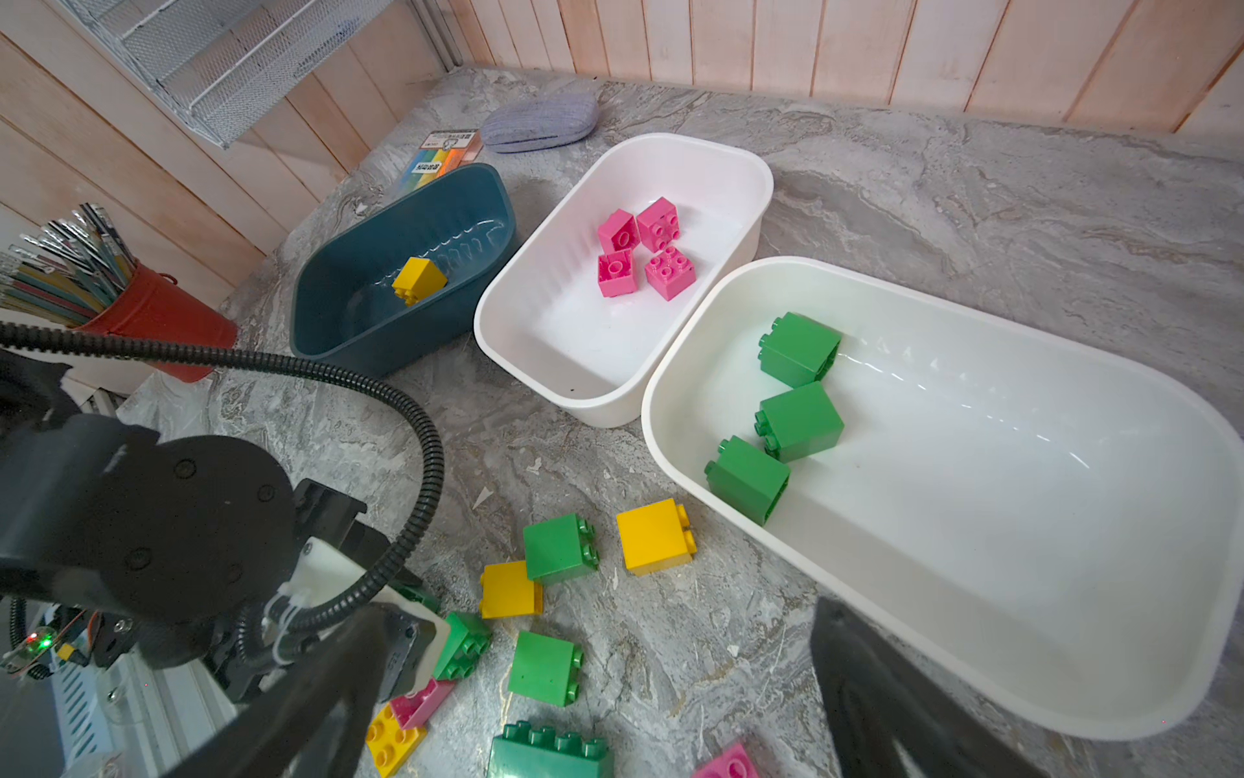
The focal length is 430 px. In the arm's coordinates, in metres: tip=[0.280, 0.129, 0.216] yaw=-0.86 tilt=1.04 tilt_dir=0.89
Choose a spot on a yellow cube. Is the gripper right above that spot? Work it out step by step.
Yellow cube: pixel (658, 544)
Going straight down, the gripper lands at: (688, 650)
Gap right in the picture ≈ -0.008 m
Gap up in the picture ≈ 0.052 m
Picture right, in the arm's axes = (cos(yaw), sin(yaw)) = (cos(-0.86), sin(-0.86)) = (0.652, -0.758)
Picture up, in the arm's axes = (-sin(yaw), cos(yaw)) = (0.758, 0.652)
Move = gap right × picture right + gap up × picture up = -0.008 × (0.652, -0.758) + 0.052 × (0.758, 0.652) = (0.034, 0.040) m
Target = tip + move = (0.280, 0.129) + (0.034, 0.040) = (0.314, 0.169) m
Distance to move = √(0.034² + 0.040²) = 0.052 m
Lined up (within 0.02 m)? 0.052 ≥ 0.02, so no
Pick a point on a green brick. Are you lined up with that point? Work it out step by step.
Green brick: pixel (749, 476)
Going straight down, the gripper lands at: (688, 650)
Gap right in the picture ≈ 0.051 m
Gap up in the picture ≈ 0.083 m
Picture right, in the arm's axes = (cos(yaw), sin(yaw)) = (cos(-0.86), sin(-0.86)) = (0.652, -0.758)
Picture up, in the arm's axes = (-sin(yaw), cos(yaw)) = (0.758, 0.652)
Move = gap right × picture right + gap up × picture up = 0.051 × (0.652, -0.758) + 0.083 × (0.758, 0.652) = (0.096, 0.015) m
Target = tip + move = (0.280, 0.129) + (0.096, 0.015) = (0.376, 0.144) m
Distance to move = √(0.096² + 0.015²) = 0.097 m
Lined up (within 0.02 m)? 0.097 ≥ 0.02, so no
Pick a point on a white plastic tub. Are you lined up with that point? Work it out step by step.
White plastic tub: pixel (1017, 511)
Going straight down, the gripper lands at: (688, 650)
Gap right in the picture ≈ 0.190 m
Gap up in the picture ≈ 0.060 m
Picture right, in the arm's axes = (cos(yaw), sin(yaw)) = (cos(-0.86), sin(-0.86)) = (0.652, -0.758)
Picture up, in the arm's axes = (-sin(yaw), cos(yaw)) = (0.758, 0.652)
Move = gap right × picture right + gap up × picture up = 0.190 × (0.652, -0.758) + 0.060 × (0.758, 0.652) = (0.169, -0.105) m
Target = tip + move = (0.280, 0.129) + (0.169, -0.105) = (0.449, 0.024) m
Distance to move = √(0.169² + (-0.105)²) = 0.199 m
Lined up (within 0.02 m)? 0.199 ≥ 0.02, so no
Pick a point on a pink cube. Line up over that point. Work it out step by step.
Pink cube: pixel (658, 220)
Going straight down, the gripper lands at: (688, 650)
Gap right in the picture ≈ 0.017 m (as if seen from straight overhead; perspective puts the point's pixel left of the landing spot)
Gap up in the picture ≈ 0.309 m
Picture right, in the arm's axes = (cos(yaw), sin(yaw)) = (cos(-0.86), sin(-0.86)) = (0.652, -0.758)
Picture up, in the arm's axes = (-sin(yaw), cos(yaw)) = (0.758, 0.652)
Move = gap right × picture right + gap up × picture up = 0.017 × (0.652, -0.758) + 0.309 × (0.758, 0.652) = (0.245, 0.189) m
Target = tip + move = (0.280, 0.129) + (0.245, 0.189) = (0.525, 0.318) m
Distance to move = √(0.245² + 0.189²) = 0.309 m
Lined up before the move (within 0.02 m)? 0.309 ≥ 0.02, so no
